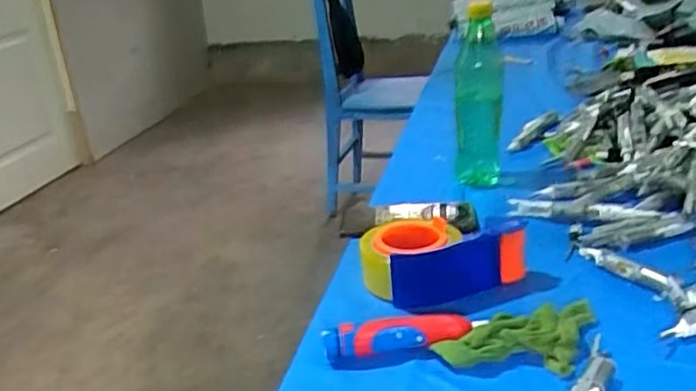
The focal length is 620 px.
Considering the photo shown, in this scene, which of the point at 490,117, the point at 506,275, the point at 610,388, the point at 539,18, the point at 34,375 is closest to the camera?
the point at 610,388

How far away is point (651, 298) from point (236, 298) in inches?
60.89

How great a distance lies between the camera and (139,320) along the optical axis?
170.6 centimetres

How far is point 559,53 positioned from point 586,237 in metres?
0.984

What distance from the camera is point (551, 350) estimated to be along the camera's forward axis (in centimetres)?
52.8

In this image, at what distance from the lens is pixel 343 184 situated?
7.024 feet

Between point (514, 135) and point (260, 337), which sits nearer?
point (514, 135)

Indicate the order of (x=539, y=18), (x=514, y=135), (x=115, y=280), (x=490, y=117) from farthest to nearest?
(x=115, y=280) > (x=539, y=18) > (x=514, y=135) > (x=490, y=117)

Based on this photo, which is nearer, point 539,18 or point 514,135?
point 514,135

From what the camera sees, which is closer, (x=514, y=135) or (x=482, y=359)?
(x=482, y=359)

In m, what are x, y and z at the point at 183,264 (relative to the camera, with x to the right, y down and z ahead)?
(-0.555, 0.234, 2.062)

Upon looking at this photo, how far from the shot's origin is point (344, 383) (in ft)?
1.721

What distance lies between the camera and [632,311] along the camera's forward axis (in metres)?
0.584

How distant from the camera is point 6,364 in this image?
1.571 m

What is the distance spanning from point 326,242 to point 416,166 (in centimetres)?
109.5

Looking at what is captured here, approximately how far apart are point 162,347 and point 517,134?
1108mm

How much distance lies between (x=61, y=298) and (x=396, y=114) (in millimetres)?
1214

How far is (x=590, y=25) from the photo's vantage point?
5.377 feet

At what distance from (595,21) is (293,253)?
1.083m

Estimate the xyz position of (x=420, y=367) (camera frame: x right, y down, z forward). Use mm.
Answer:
(61, 147, 535)

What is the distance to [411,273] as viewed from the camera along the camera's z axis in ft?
2.004

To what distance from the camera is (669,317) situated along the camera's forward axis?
1.859 ft

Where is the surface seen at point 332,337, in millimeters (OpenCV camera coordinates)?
(-15, 126, 551)
